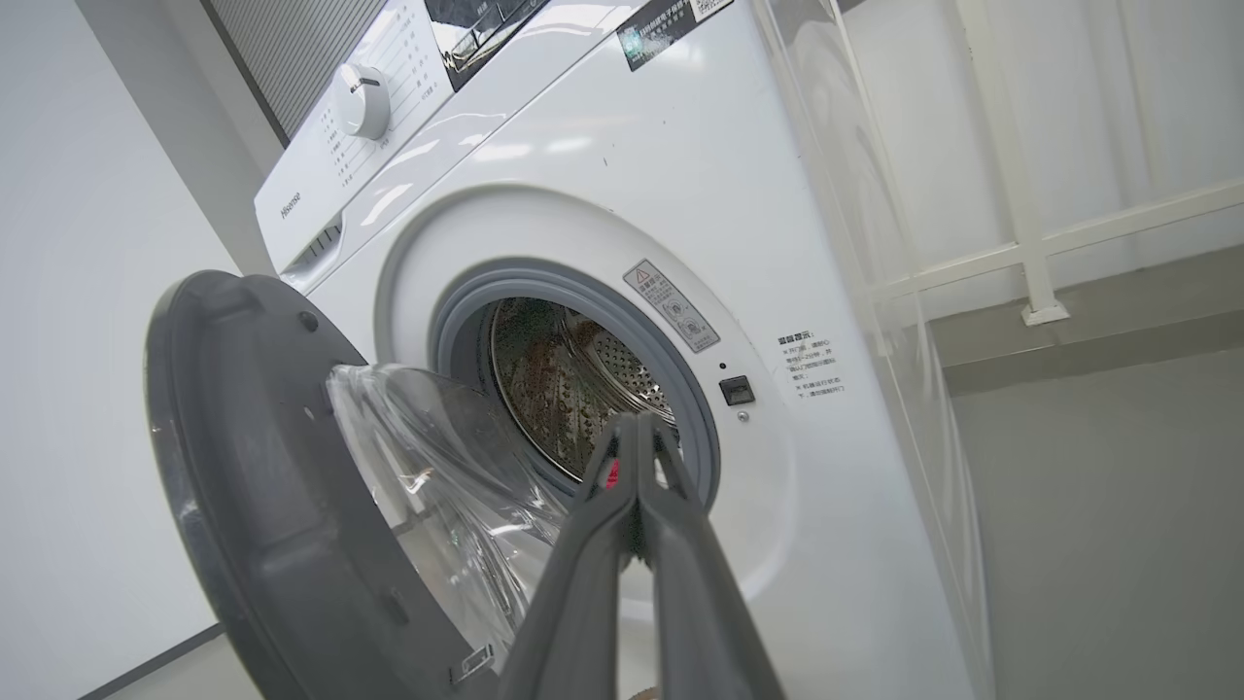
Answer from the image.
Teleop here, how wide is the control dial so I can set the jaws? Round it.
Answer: 4 cm
